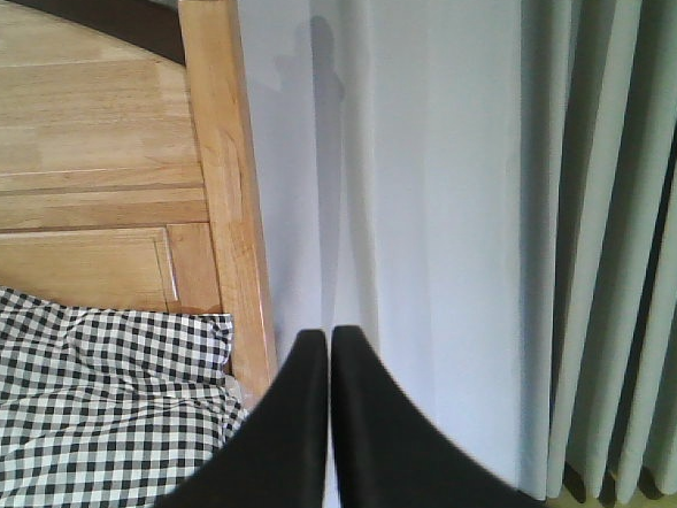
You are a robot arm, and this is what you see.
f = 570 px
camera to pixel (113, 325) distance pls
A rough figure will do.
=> Looks like 82 centimetres.
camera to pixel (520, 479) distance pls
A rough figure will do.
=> Looks like 120 centimetres.
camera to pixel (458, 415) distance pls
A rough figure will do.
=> Looks like 97 centimetres.
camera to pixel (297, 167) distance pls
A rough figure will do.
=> Looks like 89 centimetres.
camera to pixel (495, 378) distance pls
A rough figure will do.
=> Looks like 95 centimetres.
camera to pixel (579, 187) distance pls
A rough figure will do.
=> Looks like 95 centimetres.
